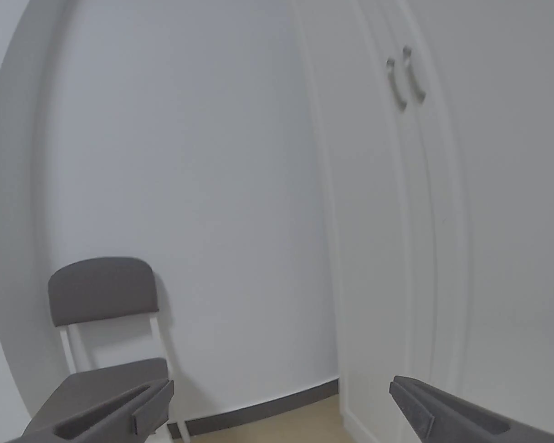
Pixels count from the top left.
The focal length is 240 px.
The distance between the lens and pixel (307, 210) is 37.4 inches.
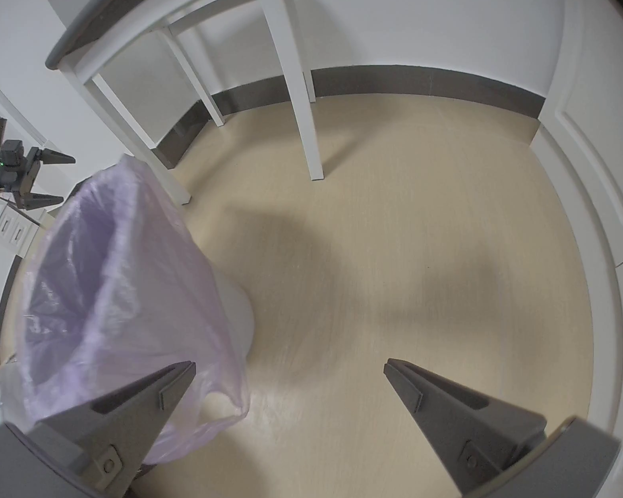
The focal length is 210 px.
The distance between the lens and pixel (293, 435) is 8.3 inches.
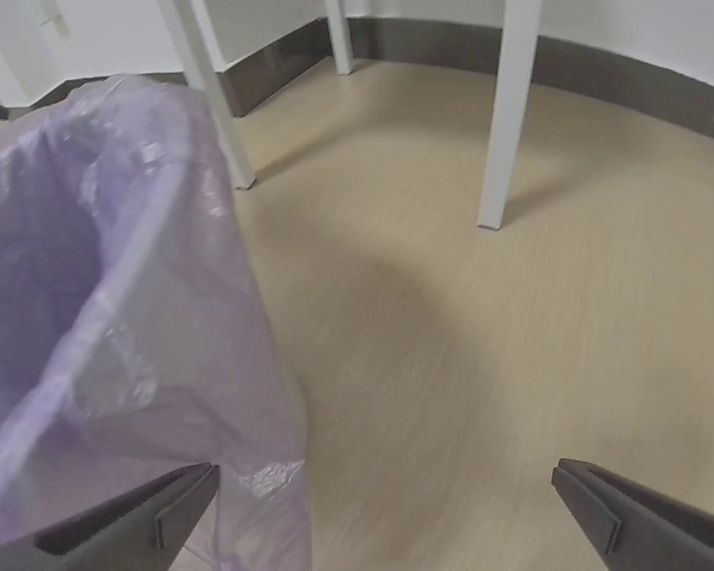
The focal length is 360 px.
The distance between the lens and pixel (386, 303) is 13.7 inches.
